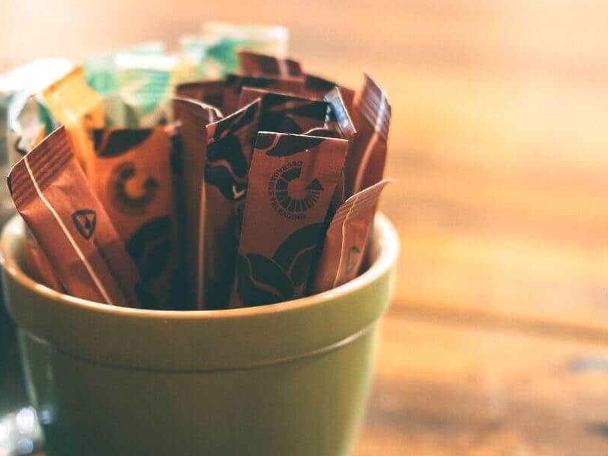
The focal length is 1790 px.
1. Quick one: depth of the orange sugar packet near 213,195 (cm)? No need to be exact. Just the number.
41
